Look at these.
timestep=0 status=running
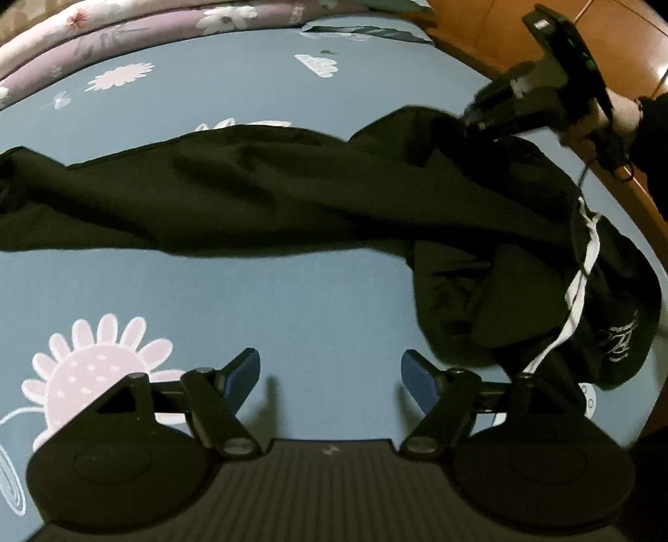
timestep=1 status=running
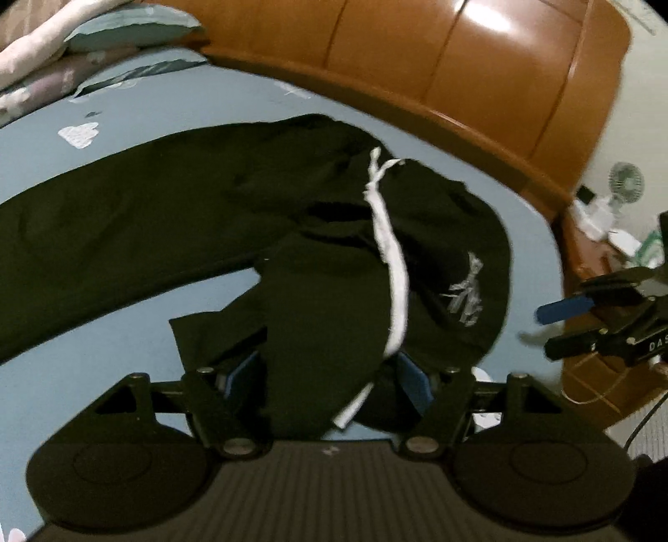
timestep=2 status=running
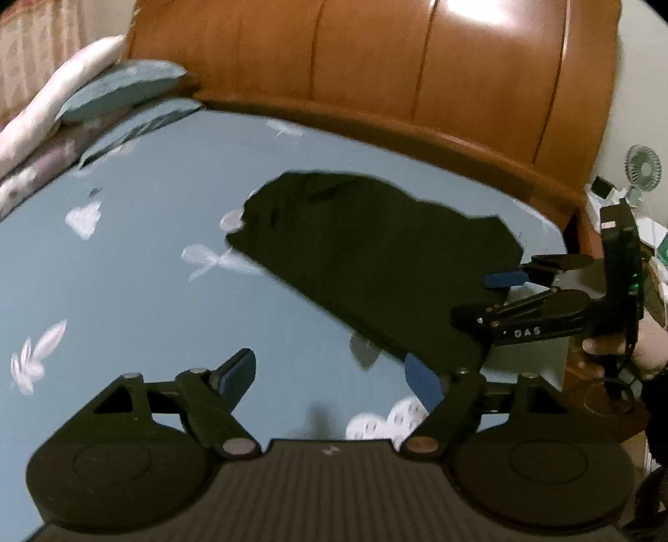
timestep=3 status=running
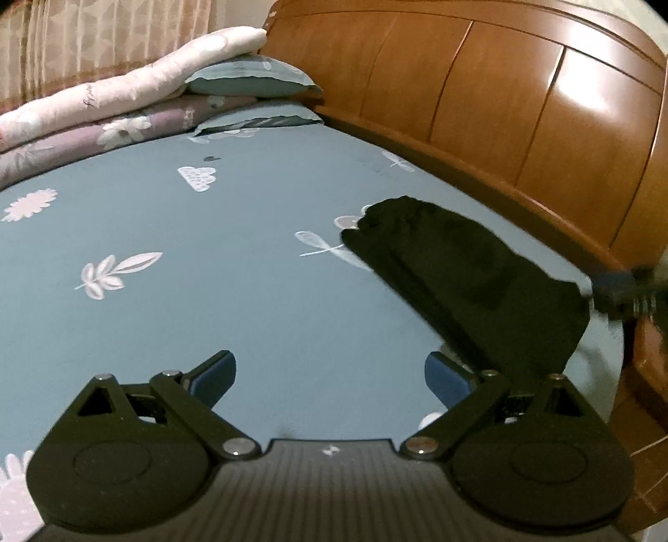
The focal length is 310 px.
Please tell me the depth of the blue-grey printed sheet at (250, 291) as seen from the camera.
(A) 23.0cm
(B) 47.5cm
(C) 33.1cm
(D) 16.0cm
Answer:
C
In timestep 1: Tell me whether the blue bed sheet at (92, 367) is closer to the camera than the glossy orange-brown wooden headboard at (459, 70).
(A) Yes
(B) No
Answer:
A
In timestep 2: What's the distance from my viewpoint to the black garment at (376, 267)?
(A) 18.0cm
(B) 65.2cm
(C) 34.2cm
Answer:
C
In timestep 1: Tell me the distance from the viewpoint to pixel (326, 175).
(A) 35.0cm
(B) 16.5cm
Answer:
A
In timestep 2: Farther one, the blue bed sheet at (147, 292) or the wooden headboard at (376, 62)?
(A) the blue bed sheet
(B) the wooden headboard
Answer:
B
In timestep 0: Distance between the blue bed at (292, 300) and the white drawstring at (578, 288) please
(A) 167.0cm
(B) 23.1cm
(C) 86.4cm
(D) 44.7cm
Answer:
B
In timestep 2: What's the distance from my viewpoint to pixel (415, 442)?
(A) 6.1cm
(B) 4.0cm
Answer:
A
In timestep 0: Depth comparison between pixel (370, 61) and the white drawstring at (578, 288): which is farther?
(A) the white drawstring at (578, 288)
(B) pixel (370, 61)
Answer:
B
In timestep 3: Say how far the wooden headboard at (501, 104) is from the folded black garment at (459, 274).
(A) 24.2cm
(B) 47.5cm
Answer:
B
